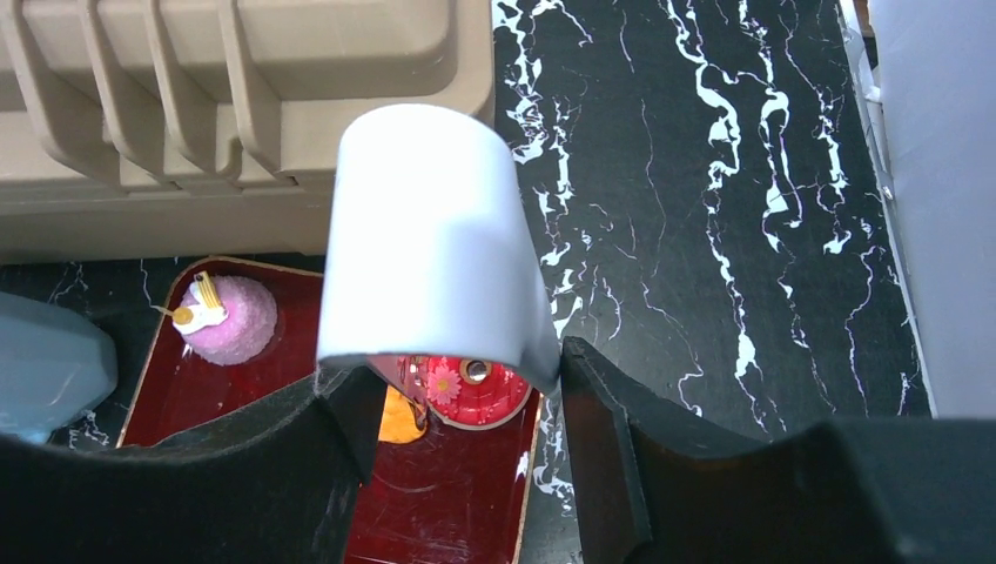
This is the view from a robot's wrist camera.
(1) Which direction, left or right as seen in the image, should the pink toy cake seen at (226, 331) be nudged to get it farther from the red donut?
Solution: Left.
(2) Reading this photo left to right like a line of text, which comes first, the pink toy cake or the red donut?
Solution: The pink toy cake.
